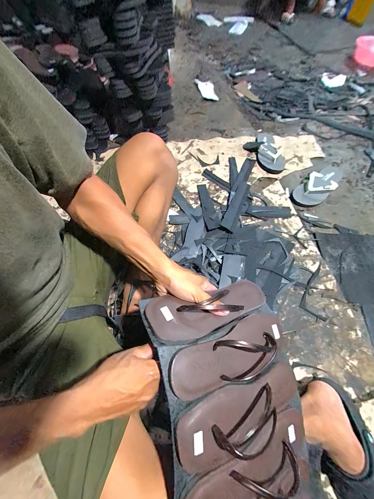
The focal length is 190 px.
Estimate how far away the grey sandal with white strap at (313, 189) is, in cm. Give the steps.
Opposite edges: (298, 205), (336, 167)
True size ≈ 21.9 cm
Size in the image = √((336 − 298)² + (205 − 167)²) = 54 px
Distance from the camera = focal length × true size ÷ size in the image = 190 × 21.9 ÷ 54 = 77.1 cm
